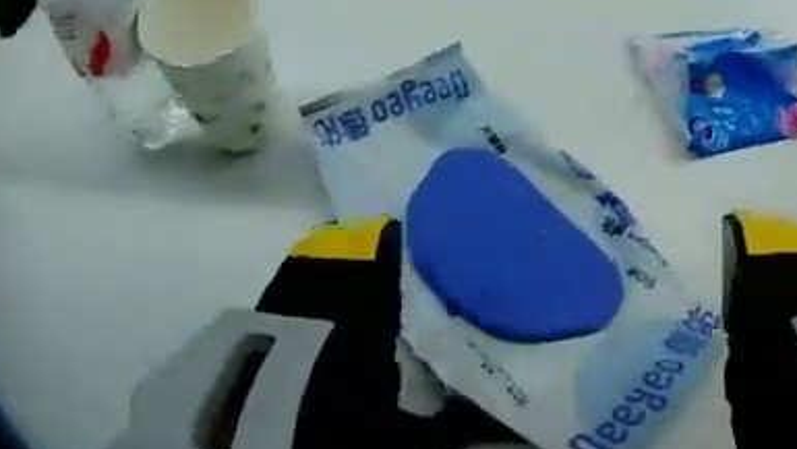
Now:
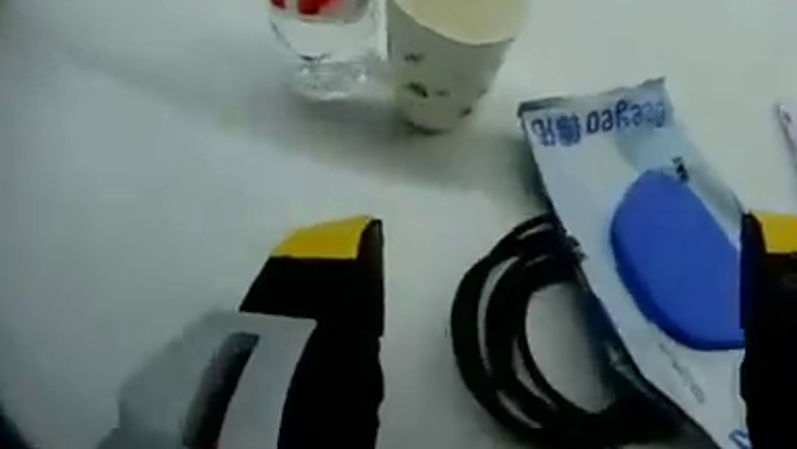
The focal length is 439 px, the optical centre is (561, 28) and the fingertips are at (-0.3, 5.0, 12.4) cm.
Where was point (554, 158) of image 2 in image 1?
[340, 156]
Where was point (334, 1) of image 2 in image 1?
[110, 58]
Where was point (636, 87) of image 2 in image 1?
[421, 63]
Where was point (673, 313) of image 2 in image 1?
[487, 305]
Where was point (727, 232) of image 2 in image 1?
[557, 202]
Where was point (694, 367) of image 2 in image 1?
[515, 364]
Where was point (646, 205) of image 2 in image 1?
[449, 189]
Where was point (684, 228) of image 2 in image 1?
[500, 206]
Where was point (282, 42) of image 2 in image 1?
[106, 103]
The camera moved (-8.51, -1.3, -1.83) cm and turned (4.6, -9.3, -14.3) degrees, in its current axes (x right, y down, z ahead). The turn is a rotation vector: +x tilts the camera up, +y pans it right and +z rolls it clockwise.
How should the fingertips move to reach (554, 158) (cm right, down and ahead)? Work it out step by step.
In image 1: (340, 156)
Lens distortion: too large to triangulate
Depth: about 21.6 cm
Right of the camera: about -0.4 cm
Down from the camera: about 6.6 cm
Offset = (right, down, depth) - fingertips = (-0.4, 6.6, 21.6) - (-0.3, 5.0, 12.4) = (-0.1, 1.6, 9.2) cm
Between the fingers? no
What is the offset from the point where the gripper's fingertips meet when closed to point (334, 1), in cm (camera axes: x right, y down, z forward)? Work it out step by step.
In image 1: (110, 58)
Lens distortion: too large to triangulate
Depth: about 16.4 cm
Right of the camera: about -9.4 cm
Down from the camera: about -1.1 cm
Offset = (right, down, depth) - fingertips = (-9.4, -1.1, 16.4) - (-0.3, 5.0, 12.4) = (-9.1, -6.1, 4.0) cm
Between the fingers? no
